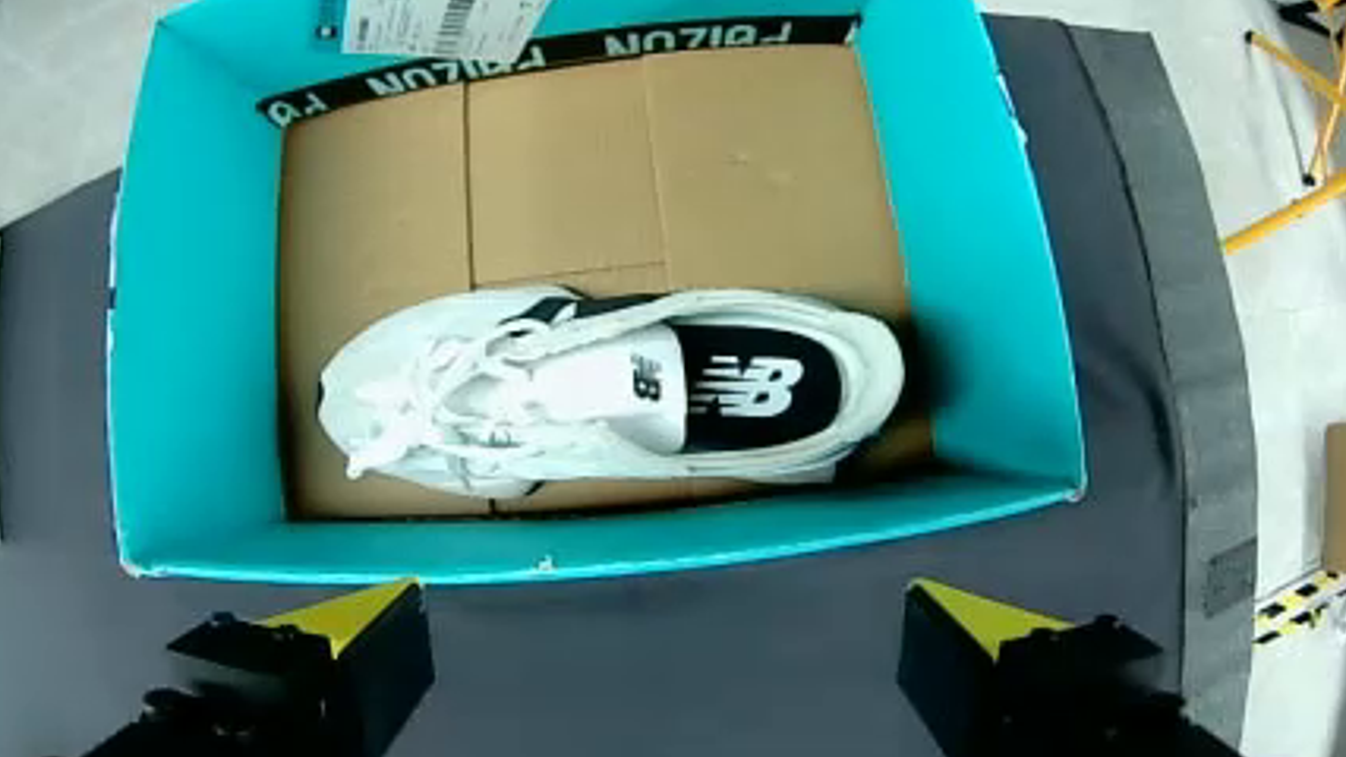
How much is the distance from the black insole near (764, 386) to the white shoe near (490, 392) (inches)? 5.1 in
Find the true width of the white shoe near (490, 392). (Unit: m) About 0.077 m across.
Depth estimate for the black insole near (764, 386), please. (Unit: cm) The black insole near (764, 386) sits about 31.9 cm away.
